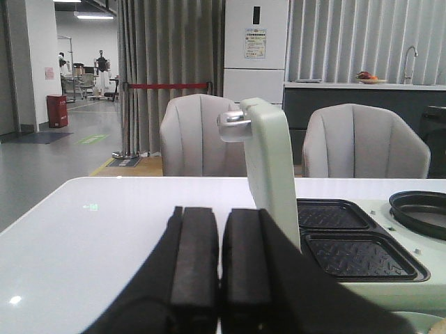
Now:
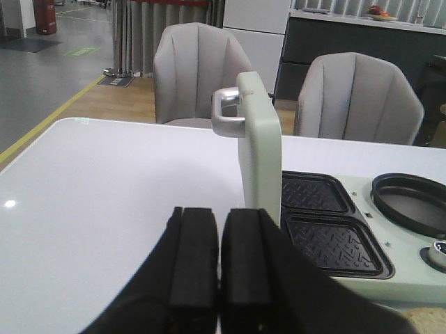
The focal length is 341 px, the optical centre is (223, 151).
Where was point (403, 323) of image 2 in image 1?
on the gripper
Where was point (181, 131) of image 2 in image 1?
[190, 181]
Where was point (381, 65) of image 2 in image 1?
[378, 112]
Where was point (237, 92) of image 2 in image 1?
[241, 113]
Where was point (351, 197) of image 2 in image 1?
[370, 216]
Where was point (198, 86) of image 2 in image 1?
[204, 151]
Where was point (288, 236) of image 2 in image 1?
[309, 252]
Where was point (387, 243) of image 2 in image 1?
[416, 251]
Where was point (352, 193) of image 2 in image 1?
[370, 212]
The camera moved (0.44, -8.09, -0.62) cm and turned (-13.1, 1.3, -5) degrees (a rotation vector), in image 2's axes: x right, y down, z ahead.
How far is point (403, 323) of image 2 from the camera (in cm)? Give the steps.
Same point in image 1: it moves with the camera, so can't triangulate
Depth by eye ≈ 6.4 cm
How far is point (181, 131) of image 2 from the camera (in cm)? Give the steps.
Same point in image 1: (190, 181)
Lens distortion: small
Without the rotation = (190, 181) rotated by (13.1, -1.3, 5) degrees = (183, 99)
Disparity in y = 99 − 131 = -32 px
Pixels from centre = 99 − 151 = -52 px
Depth = (focal length × move down − pixels from centre × move ahead) ÷ disparity = (341 × (-8.09) − (-52) × (-0.62)) ÷ (-32) = (-2758.69 − 32.24) ÷ (-32) = -2790.93 ÷ (-32) = 87.2 cm
